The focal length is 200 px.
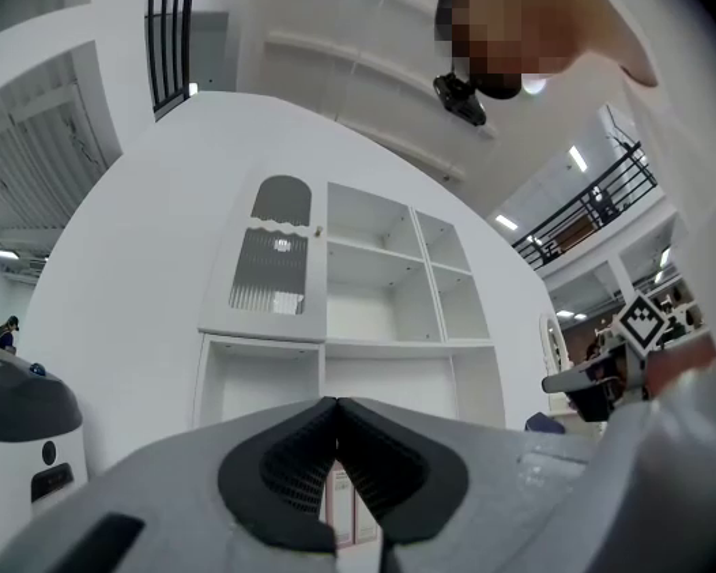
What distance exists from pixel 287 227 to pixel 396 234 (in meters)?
0.580

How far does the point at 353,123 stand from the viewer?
402.4 cm

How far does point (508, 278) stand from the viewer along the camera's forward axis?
1630mm

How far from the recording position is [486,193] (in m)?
4.563

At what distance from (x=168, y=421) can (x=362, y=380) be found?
679 mm

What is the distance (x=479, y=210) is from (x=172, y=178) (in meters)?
5.836

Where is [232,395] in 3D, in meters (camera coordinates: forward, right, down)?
(0.528, -0.397, 0.348)

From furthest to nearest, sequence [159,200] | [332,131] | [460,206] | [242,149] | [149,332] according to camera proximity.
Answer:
[460,206], [332,131], [242,149], [159,200], [149,332]

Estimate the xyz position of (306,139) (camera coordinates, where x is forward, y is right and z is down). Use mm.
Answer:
(1391, -369, -1156)

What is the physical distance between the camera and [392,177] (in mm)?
1570

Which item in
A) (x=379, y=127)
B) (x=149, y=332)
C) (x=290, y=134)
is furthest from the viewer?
(x=379, y=127)

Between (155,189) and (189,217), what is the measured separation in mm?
323

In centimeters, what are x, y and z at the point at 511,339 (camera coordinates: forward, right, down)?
(124.6, 107.0, 35.0)

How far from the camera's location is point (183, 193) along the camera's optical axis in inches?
29.56

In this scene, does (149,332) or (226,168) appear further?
(226,168)

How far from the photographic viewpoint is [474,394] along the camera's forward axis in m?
0.769

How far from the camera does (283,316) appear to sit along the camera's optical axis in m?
0.456

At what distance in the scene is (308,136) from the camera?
1427 millimetres

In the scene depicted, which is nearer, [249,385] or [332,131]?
[249,385]

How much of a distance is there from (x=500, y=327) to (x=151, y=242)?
1963mm

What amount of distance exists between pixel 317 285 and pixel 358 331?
0.345 metres

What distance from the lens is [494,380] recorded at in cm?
70.3
